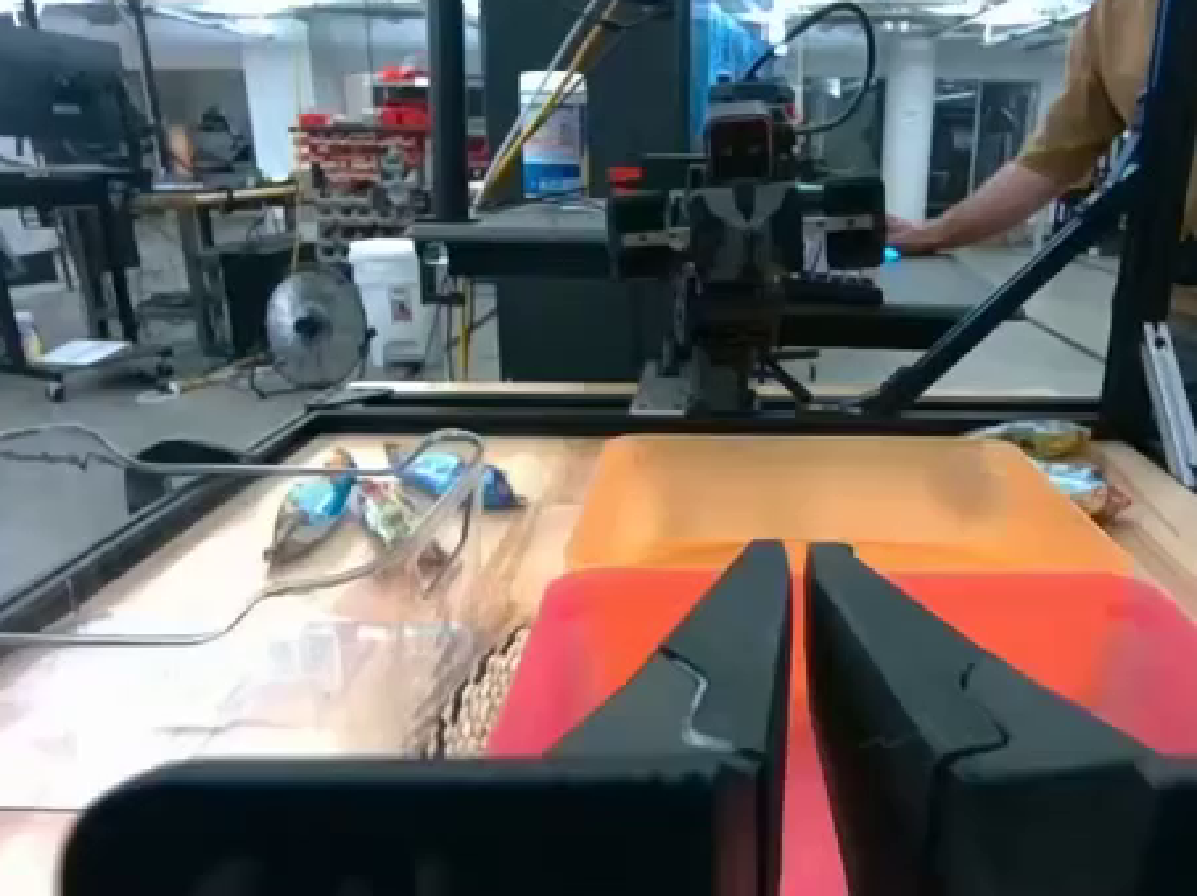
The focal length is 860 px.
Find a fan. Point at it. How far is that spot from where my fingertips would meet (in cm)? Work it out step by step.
Where the fingertips would meet: at (797, 579), depth ≈ 11.0 cm
Fan: at (315, 310), depth ≈ 350.4 cm
Forward = object depth - fingertip depth = 350.4 - 11.0 = 339.4 cm
Right of the fingertips ≈ -166.1 cm
Down from the fingertips ≈ -50.7 cm
Total distance = √(forward² + right² + down²) = √(339.4² + (-166.1)² + (-50.7)²) = 381.3 cm
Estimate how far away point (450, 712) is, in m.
0.426
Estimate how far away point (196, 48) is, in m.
4.111
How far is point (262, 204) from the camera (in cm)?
379.0
